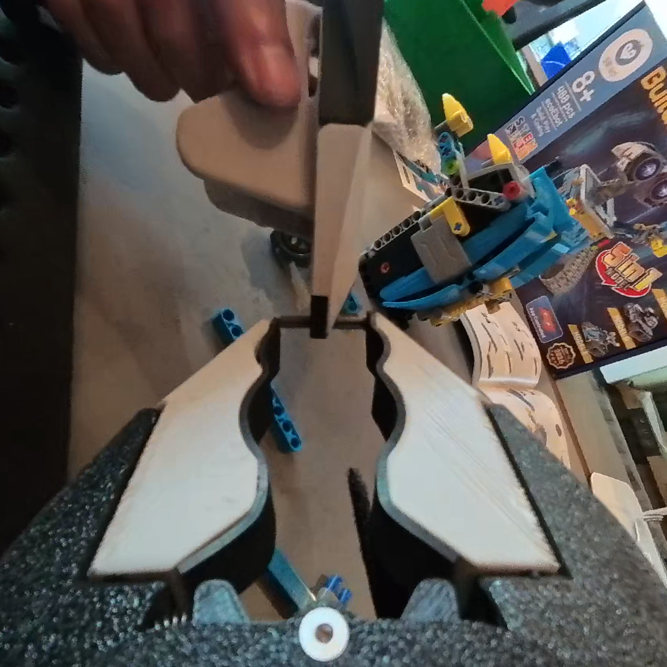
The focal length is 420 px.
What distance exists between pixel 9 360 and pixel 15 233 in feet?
0.14

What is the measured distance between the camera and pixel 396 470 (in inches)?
3.02

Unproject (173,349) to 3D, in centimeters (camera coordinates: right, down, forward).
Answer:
(-6.5, 0.8, 17.3)

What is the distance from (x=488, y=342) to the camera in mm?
363

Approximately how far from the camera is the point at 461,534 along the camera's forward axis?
0.213 feet

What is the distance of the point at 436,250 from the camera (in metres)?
0.25

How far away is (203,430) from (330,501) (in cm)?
12.8

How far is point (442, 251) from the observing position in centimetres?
25.2

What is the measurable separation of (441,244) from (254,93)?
15.2 cm

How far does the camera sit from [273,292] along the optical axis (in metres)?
0.23

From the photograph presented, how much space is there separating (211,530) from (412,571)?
3.4 cm

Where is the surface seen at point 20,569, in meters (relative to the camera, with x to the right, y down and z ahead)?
(-0.046, 0.035, 0.060)

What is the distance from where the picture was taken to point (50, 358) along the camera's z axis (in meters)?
0.13

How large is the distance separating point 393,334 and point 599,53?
534 millimetres

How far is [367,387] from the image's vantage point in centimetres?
25.2

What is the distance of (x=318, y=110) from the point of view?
132 millimetres

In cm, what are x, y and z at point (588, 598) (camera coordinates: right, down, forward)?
(3.5, 3.7, 5.6)
